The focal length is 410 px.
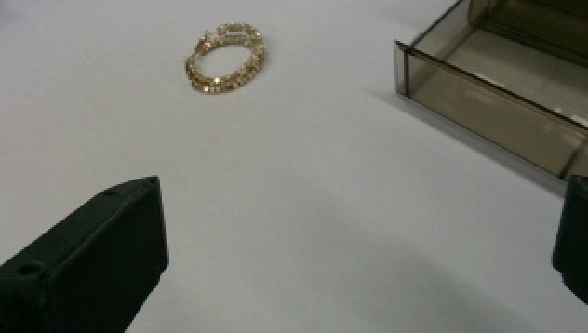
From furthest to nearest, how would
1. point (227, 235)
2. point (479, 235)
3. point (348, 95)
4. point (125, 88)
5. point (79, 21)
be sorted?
point (79, 21) → point (125, 88) → point (348, 95) → point (227, 235) → point (479, 235)

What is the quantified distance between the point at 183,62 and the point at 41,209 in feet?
0.343

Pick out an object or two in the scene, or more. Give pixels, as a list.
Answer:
- bracelet [226, 56]

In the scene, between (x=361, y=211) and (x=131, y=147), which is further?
(x=131, y=147)

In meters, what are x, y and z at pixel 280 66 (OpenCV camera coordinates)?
(-0.007, -0.054, 0.217)

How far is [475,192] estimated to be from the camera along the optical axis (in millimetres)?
152

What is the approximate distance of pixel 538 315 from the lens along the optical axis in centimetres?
12.3

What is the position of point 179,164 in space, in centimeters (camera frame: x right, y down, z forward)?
(-5.2, -0.1, 19.0)

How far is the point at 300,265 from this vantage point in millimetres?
150

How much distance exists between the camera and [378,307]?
0.135 m

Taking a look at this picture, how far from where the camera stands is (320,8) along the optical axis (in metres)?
0.241

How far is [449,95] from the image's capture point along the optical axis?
162 mm

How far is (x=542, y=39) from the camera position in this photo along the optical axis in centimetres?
18.8

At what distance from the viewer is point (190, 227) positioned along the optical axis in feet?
0.554

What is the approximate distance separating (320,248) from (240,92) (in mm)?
98

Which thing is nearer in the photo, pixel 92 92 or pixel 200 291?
pixel 200 291

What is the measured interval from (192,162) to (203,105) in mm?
37

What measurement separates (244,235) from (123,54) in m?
0.155
